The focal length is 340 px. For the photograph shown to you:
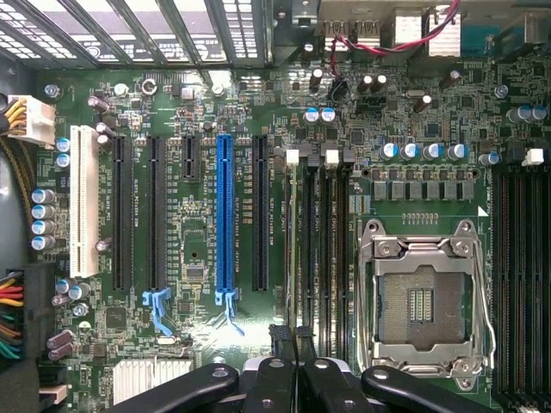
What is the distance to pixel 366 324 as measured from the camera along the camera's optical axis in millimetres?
203

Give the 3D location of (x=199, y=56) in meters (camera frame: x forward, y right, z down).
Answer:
(0.192, -0.043, -0.088)

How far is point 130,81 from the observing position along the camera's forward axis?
0.205 m

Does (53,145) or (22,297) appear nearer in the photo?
(22,297)

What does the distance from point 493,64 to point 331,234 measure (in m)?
0.145

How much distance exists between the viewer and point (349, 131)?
206 millimetres

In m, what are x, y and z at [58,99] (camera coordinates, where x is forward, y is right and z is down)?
(0.205, -0.132, -0.068)

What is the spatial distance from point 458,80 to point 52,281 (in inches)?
10.74

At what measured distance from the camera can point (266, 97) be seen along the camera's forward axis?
0.206 m

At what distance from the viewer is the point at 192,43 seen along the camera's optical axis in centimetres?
17.8

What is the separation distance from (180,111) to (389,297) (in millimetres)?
169

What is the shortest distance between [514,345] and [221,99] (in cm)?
23.2

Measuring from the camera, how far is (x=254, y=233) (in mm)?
203

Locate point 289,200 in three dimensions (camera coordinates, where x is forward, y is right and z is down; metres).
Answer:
(0.203, 0.009, -0.006)

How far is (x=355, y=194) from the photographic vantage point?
205 mm

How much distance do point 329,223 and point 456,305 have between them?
0.300 ft

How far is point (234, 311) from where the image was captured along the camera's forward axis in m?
0.201

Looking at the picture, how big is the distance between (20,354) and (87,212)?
8.3 centimetres

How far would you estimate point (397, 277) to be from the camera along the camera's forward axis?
0.202 metres
